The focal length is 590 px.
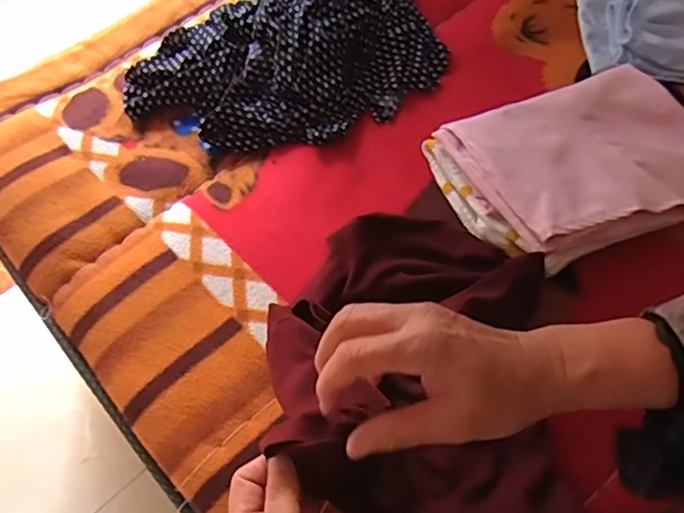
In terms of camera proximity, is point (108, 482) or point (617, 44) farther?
point (108, 482)

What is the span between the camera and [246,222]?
0.602 metres

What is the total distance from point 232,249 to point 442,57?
34.2 cm

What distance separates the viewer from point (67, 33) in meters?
1.484

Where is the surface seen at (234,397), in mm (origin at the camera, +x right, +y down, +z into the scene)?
(-94, 123, 519)

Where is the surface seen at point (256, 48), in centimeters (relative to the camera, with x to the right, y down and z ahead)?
(-9.9, -24.0, 67.0)

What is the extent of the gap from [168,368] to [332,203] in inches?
8.93

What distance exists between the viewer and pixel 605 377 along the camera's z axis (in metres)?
0.306

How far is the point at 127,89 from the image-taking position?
0.679 m

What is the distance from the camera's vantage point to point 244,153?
2.130 ft

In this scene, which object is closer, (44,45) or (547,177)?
(547,177)

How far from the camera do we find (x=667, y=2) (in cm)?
72.5

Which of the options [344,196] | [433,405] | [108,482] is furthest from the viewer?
[108,482]

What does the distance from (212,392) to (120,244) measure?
0.189m

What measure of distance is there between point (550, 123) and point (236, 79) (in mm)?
348

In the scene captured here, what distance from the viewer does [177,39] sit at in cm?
69.6

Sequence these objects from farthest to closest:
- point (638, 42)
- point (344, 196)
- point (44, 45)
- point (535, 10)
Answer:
point (44, 45), point (535, 10), point (638, 42), point (344, 196)

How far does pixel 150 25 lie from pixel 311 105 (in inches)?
10.51

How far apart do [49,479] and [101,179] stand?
55.9 centimetres

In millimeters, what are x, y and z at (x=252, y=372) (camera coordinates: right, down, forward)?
(-80, 104, 531)

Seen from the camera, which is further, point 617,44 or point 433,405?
point 617,44

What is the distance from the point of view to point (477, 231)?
0.585 m

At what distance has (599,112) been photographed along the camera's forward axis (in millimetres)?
624
